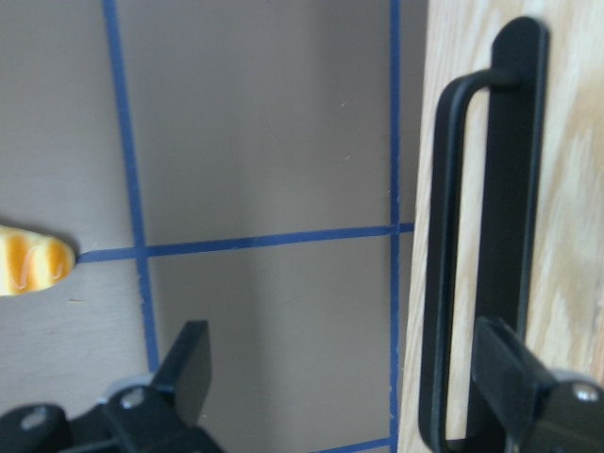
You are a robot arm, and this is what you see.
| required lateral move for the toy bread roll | left |
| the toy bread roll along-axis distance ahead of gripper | 17.5 cm |
